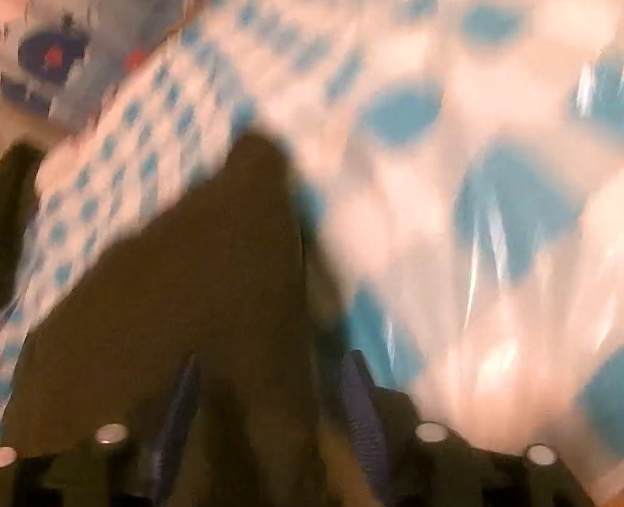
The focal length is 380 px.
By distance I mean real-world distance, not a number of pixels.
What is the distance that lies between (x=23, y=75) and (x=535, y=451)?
1324 millimetres

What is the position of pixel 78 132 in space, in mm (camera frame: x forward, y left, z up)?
(1000, 725, 395)

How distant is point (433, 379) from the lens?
0.167 metres

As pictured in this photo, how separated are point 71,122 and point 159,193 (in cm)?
72.9

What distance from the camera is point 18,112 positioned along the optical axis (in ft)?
2.821

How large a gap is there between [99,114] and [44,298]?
0.632 metres

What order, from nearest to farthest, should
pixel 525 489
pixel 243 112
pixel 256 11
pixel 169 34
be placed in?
pixel 525 489, pixel 243 112, pixel 256 11, pixel 169 34

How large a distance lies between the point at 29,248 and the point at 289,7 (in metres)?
0.870

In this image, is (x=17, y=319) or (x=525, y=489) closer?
(x=525, y=489)

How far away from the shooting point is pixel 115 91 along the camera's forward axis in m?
1.021

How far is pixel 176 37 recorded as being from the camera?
765 mm

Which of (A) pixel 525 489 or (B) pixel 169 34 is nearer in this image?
(A) pixel 525 489

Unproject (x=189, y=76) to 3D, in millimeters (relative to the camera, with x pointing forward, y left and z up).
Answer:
(674, 234, 355)

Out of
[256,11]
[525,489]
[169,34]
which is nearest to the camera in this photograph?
[525,489]

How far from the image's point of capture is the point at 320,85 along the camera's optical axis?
0.366m

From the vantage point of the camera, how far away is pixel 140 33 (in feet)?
3.051

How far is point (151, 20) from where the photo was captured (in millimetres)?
912

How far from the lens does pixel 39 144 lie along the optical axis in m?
1.001

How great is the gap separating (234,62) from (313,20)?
173mm

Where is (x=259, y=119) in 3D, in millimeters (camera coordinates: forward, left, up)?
(414, 57, 153)

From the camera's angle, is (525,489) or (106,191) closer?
(525,489)

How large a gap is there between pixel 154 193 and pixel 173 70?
0.338 meters

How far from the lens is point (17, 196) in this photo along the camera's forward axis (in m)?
0.870
